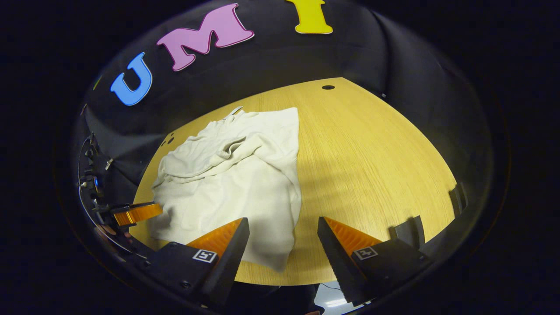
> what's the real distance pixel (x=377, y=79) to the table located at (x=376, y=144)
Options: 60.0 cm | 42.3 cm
60.0 cm
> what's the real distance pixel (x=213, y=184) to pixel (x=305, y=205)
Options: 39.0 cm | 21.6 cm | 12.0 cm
21.6 cm
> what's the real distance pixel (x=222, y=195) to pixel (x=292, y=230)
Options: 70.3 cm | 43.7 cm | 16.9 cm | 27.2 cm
16.9 cm
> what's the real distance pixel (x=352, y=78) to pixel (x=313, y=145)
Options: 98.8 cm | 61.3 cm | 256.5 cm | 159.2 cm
61.3 cm
